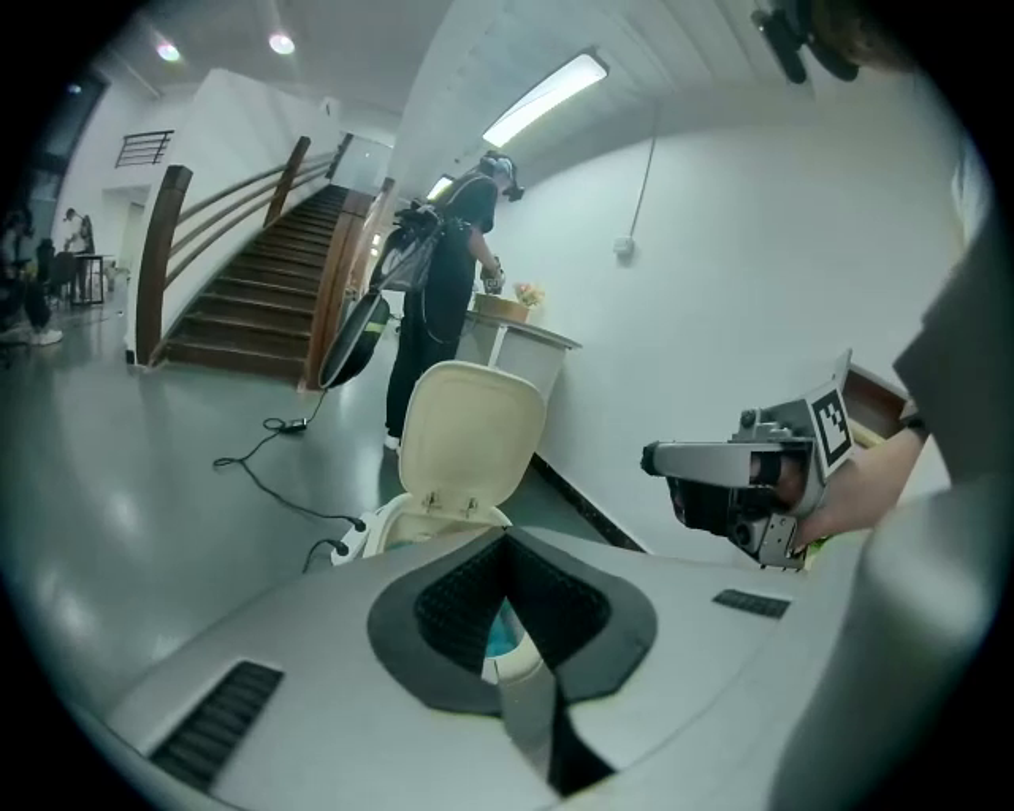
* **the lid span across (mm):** 196
